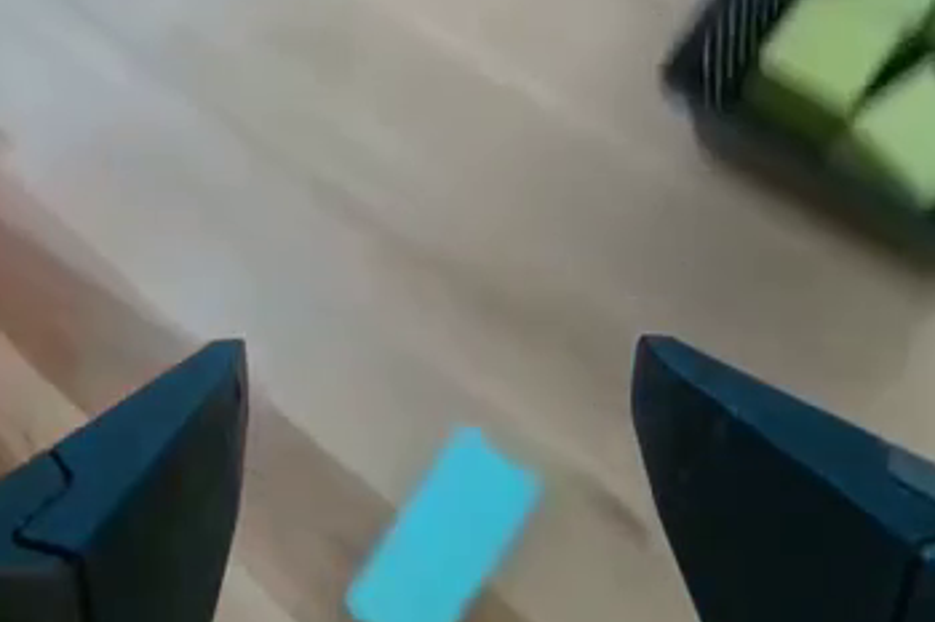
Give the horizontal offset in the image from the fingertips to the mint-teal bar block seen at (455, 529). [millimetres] right 14
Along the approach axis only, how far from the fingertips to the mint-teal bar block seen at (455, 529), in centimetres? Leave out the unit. 10.6
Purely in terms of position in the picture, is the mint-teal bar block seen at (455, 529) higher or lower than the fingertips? lower
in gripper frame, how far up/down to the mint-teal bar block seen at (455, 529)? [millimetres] down 113
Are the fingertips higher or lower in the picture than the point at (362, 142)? lower
